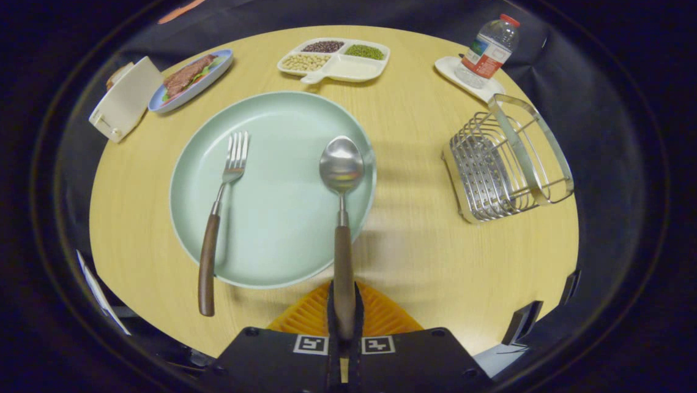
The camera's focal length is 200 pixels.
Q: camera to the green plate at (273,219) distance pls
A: 16.2 cm
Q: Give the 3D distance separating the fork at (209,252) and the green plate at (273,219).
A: 6.6 cm
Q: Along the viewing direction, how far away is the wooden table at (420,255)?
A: 16.1 cm
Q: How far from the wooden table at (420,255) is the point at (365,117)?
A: 17.6 cm
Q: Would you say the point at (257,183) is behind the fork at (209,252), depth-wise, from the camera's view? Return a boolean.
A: true
